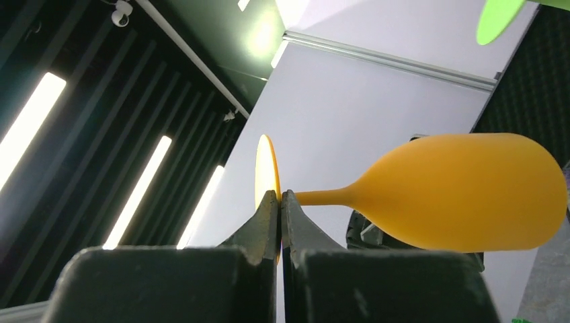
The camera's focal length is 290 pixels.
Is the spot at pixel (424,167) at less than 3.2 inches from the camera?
no
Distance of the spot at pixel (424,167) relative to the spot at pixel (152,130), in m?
~2.258 metres
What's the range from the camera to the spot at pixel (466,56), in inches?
~32.6 inches
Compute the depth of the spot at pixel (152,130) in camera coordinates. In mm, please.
~2146 millimetres
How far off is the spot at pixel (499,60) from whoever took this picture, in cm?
~78.7 centimetres
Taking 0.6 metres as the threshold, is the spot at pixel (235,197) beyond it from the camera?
yes
